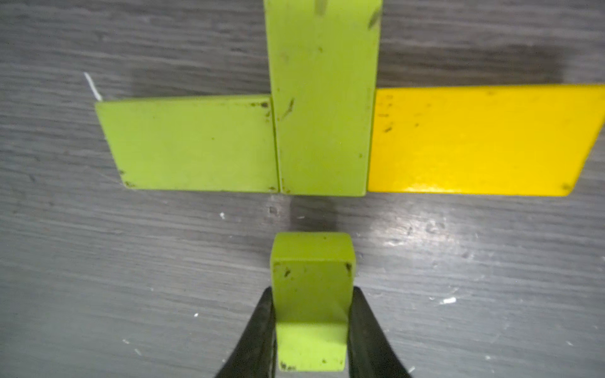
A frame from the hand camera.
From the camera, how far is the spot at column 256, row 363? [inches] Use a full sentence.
Seen from the camera, the spot at column 256, row 363 lies at a depth of 2.4 inches.
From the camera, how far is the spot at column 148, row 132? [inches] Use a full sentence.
Seen from the camera, the spot at column 148, row 132 lies at a depth of 2.8 inches.
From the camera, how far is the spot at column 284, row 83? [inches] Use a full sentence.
Seen from the camera, the spot at column 284, row 83 lies at a depth of 2.4 inches.
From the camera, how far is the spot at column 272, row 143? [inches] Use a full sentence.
Seen from the camera, the spot at column 272, row 143 lies at a depth of 2.6 inches.
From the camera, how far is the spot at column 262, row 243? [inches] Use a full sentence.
Seen from the camera, the spot at column 262, row 243 lies at a depth of 4.0 inches.
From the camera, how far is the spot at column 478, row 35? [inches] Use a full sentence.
Seen from the camera, the spot at column 478, row 35 lies at a depth of 2.5 inches.
